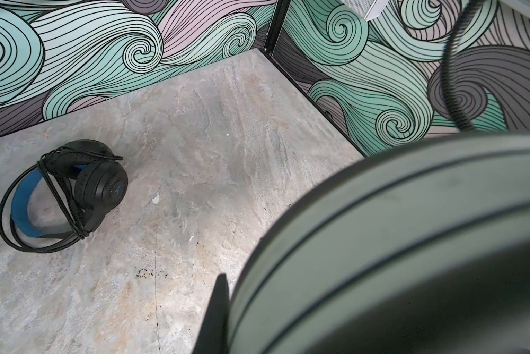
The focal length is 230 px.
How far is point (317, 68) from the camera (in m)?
0.791
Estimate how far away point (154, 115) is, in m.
0.640
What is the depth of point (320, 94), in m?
0.820
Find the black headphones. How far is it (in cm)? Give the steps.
Pixel: (82, 160)
Opposite edges: (33, 165), (91, 231)
Apparent span = √((91 − 33)² + (231 − 165)²) = 88 px
Real span ≈ 17.8 cm
Distance = focal length × real span ÷ apparent span = 230 × 17.8 ÷ 88 = 46.5 cm
